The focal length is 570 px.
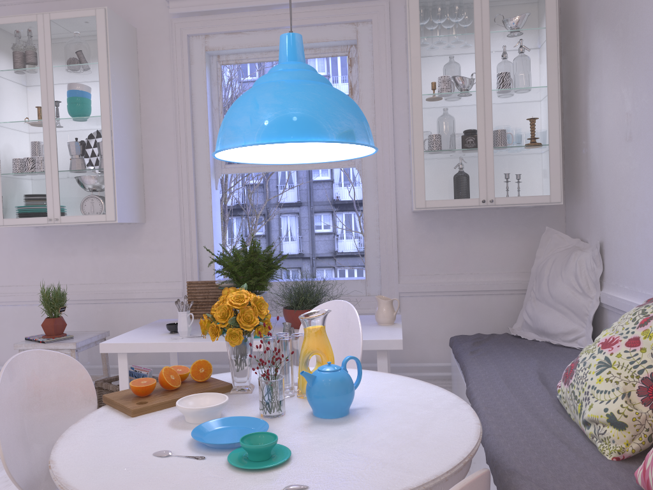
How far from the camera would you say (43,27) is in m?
3.48

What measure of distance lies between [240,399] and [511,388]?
3.67 feet

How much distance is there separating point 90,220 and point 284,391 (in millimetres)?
2245

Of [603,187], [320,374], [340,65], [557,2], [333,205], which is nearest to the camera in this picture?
[320,374]

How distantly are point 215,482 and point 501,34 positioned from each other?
2.84m

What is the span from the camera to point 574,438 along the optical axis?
173 centimetres

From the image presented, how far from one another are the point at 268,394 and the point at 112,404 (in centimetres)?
53

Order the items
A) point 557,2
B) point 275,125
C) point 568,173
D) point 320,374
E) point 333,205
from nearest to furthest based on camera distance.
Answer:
point 320,374
point 275,125
point 557,2
point 568,173
point 333,205

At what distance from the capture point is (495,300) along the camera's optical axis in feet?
11.8

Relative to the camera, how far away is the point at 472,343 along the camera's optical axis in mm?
3093

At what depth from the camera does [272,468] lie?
49.3 inches

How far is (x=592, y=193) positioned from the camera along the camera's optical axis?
3019 millimetres

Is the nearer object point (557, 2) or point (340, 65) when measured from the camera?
point (557, 2)

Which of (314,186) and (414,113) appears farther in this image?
(314,186)

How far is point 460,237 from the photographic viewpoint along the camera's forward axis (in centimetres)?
360

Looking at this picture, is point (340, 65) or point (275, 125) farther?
point (340, 65)

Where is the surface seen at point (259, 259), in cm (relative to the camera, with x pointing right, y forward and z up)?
(-38, 317, -8)

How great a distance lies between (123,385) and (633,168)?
8.64 ft

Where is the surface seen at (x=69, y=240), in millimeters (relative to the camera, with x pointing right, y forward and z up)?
(-1782, 3926, 33)

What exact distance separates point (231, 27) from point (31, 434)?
2922mm

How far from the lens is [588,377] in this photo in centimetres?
174

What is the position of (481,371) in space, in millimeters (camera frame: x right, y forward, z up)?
(701, 2552, -571)

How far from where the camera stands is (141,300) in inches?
152
